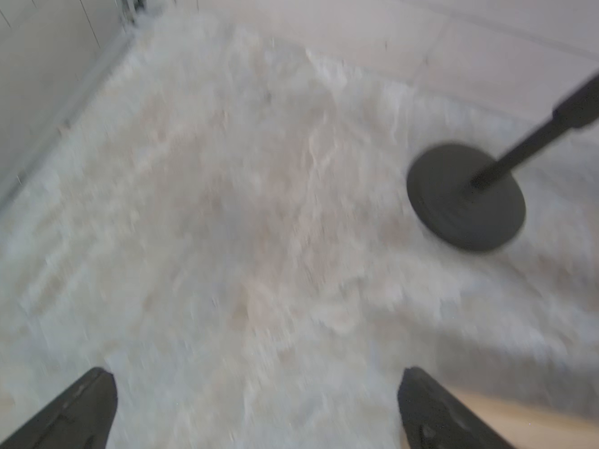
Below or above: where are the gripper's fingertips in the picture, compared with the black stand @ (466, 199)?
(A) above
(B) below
(B)
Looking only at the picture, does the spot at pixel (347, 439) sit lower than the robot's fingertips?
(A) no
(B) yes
(B)
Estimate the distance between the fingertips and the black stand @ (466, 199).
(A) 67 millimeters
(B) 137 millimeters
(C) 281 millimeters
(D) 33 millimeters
(C)
